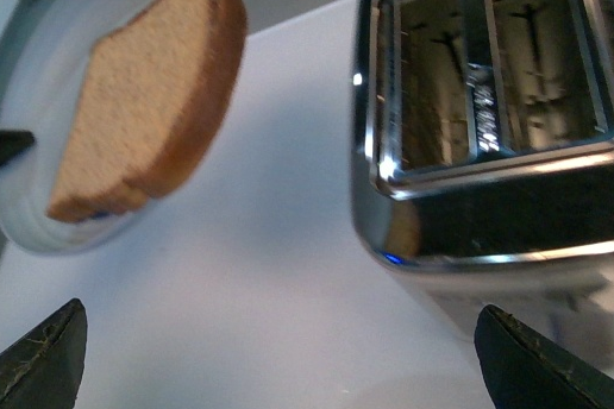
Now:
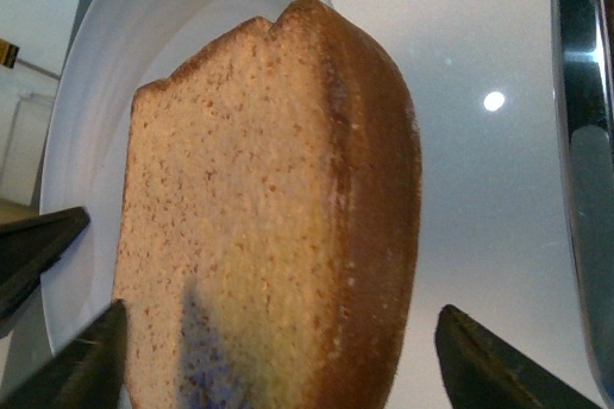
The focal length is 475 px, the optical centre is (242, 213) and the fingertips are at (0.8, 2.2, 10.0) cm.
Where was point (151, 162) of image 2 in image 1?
[105, 72]
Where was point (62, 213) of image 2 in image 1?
[14, 133]
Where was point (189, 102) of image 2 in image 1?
[139, 30]
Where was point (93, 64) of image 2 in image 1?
[49, 47]
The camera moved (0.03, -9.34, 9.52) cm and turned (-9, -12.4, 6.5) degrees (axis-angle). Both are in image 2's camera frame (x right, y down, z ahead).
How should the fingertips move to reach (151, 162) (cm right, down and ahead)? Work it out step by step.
Match in image 1: (105, 72)
Lens distortion: small
Corrected for the turn = (105, 72) rotated by (9, 12.4, -6.5) degrees = (187, 5)
Disparity in y = 5 - 162 = -157 px
Pixels from centre = 5 - 213 = -208 px
Depth = (focal length * move down - pixels from centre * move ahead) / disparity = (475 * (-9.34) - (-208) * 9.52) / (-157) = (-4436.5 - (-1980.16)) / (-157) = -2456.34 / (-157) = 15.6 cm
Right of the camera = (x - centre x) * depth / focal length = (151 - 242) * 15.6 / 475 = -3.0 cm
Down from the camera = (y - centre y) * depth / focal length = (162 - 213) * 15.6 / 475 = -1.7 cm
Offset = (right, down, depth) - fingertips = (-3.0, -1.7, 15.6) - (0.8, 2.2, 10.0) = (-3.8, -3.9, 5.6) cm
Between the fingers? no
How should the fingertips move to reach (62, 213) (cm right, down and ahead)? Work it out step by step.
Match in image 1: (14, 133)
Lens distortion: small
Corrected for the turn = (14, 133) rotated by (9, 12.4, -6.5) degrees = (114, 83)
Disparity in y = 83 - 213 = -130 px
Pixels from centre = 83 - 213 = -130 px
Depth = (focal length * move down - pixels from centre * move ahead) / disparity = (475 * (-9.34) - (-130) * 9.52) / (-130) = (-4436.5 - (-1237.6)) / (-130) = -3198.9 / (-130) = 24.6 cm
Right of the camera = (x - centre x) * depth / focal length = (62 - 242) * 24.6 / 475 = -9.3 cm
Down from the camera = (y - centre y) * depth / focal length = (213 - 213) * 24.6 / 475 = 0.0 cm
Offset = (right, down, depth) - fingertips = (-9.3, 0.0, 24.6) - (0.8, 2.2, 10.0) = (-10.1, -2.2, 14.6) cm
Between the fingers? no
